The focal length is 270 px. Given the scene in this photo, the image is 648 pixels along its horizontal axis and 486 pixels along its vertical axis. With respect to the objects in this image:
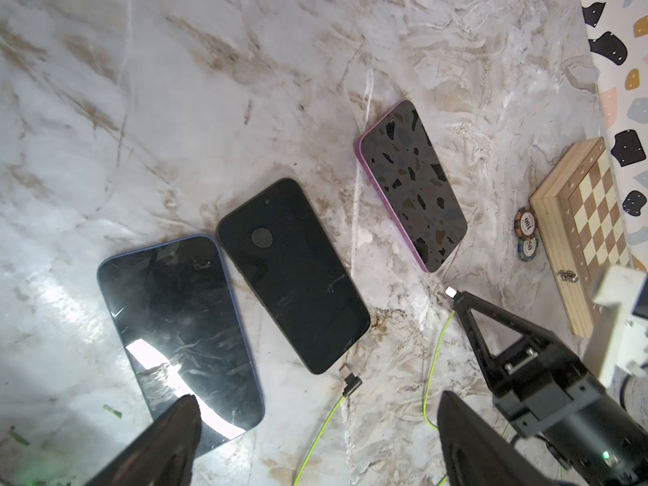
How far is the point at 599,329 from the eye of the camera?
21.3 centimetres

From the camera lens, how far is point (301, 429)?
23.1cm

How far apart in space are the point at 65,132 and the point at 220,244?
10.3 centimetres

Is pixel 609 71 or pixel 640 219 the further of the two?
pixel 640 219

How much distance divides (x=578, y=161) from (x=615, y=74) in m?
0.19

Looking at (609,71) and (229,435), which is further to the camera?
(609,71)

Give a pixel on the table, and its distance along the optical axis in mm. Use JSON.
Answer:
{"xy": [61, 126], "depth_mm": 155}

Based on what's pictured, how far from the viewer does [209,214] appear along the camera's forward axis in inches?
7.52

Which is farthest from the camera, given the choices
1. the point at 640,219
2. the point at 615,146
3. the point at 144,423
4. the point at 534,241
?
the point at 640,219

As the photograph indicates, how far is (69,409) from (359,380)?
202 millimetres

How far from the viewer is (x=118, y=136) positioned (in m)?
0.17

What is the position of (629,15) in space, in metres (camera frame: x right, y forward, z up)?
(0.394, 0.372, 0.275)

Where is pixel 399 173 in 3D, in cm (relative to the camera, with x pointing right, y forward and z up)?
(6.8, 24.7, 5.8)

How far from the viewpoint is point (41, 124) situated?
0.15 m

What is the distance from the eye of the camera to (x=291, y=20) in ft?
0.68

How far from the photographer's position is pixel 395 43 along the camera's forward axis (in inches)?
9.76

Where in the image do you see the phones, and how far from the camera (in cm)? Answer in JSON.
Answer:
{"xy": [292, 274], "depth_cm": 21.2}

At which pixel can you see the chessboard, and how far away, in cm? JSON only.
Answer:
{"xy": [584, 227], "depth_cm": 35.1}

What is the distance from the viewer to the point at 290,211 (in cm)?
20.6

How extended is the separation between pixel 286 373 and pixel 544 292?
0.37 m
